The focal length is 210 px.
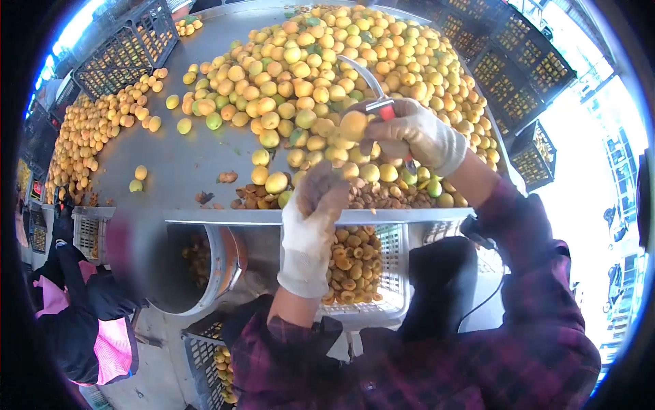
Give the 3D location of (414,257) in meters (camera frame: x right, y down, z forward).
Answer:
(0.236, 0.166, 0.573)

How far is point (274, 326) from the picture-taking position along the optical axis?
0.21 meters

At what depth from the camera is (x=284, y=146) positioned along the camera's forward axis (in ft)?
1.49

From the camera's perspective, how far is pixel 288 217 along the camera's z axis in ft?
0.79

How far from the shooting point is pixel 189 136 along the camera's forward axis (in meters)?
0.44

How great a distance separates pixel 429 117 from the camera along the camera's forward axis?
0.22m

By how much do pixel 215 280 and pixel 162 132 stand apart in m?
0.45

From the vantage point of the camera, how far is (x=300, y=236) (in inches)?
8.67

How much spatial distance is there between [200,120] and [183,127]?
62 millimetres

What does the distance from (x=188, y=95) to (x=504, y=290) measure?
817mm

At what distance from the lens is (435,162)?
0.25m

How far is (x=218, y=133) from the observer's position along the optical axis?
1.477ft

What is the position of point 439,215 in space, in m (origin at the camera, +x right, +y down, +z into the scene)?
(0.231, 0.029, 0.419)

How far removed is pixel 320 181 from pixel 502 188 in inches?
9.86

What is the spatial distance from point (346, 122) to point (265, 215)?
21.2 centimetres

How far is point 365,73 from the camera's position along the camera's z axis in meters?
0.21

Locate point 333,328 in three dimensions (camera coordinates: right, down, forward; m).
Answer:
(-0.002, 0.173, 0.249)
